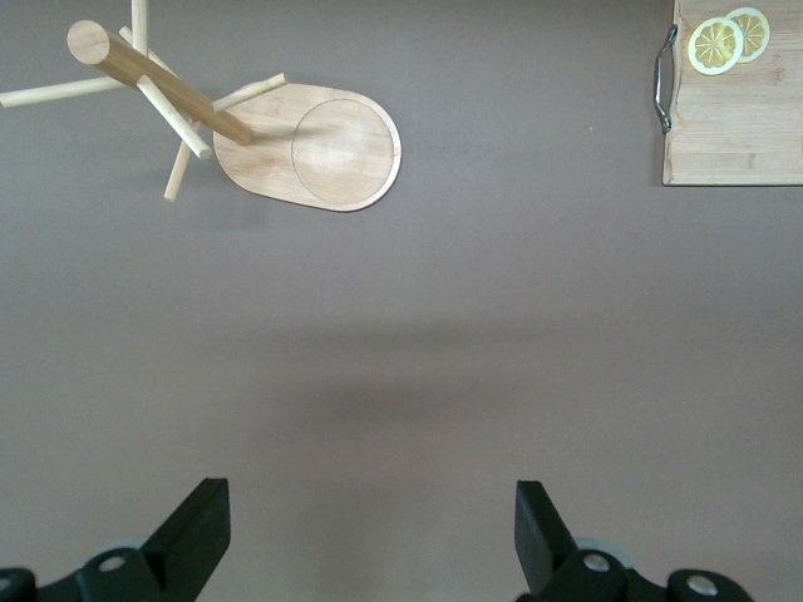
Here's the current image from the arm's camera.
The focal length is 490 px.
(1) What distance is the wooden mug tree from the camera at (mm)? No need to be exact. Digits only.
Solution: 566
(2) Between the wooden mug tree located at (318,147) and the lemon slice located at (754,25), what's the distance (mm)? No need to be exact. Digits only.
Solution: 507
